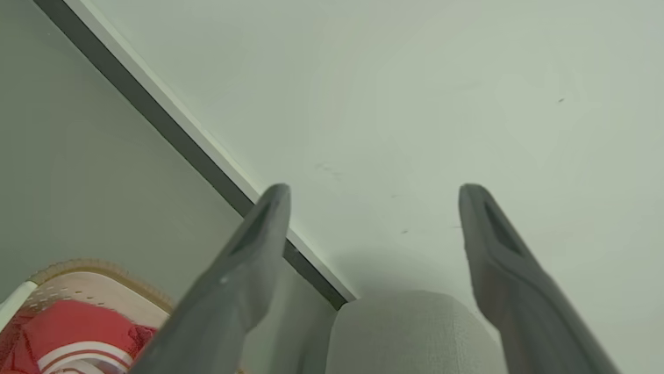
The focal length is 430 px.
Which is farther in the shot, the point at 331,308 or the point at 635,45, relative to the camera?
the point at 331,308

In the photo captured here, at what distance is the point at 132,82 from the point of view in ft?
2.11

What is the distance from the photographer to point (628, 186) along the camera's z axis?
658 mm

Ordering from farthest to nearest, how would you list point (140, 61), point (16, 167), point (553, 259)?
point (553, 259) → point (140, 61) → point (16, 167)

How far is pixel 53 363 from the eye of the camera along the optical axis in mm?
403

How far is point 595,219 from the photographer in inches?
27.79

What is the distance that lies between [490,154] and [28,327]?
0.61m

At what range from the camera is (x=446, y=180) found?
0.69 metres

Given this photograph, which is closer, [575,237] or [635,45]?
[635,45]

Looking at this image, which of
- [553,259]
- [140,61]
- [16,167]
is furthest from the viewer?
[553,259]

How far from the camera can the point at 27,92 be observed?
0.57 meters

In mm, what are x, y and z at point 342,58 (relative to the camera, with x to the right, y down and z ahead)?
(17, -178, 588)

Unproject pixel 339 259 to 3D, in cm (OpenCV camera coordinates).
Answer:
(1.9, 13.9, 81.4)

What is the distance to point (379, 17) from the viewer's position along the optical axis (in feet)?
1.81

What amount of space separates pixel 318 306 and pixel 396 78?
50.5cm

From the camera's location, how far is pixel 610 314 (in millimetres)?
841

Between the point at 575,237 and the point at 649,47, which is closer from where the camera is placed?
the point at 649,47

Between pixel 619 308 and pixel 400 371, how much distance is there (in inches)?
20.85

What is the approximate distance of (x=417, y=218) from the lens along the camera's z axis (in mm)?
742

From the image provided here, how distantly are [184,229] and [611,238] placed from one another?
2.462ft

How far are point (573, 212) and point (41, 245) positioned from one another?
0.78 m

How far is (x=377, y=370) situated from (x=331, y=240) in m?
0.24

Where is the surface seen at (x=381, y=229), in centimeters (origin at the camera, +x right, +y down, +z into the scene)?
(9.4, 7.8, 76.4)
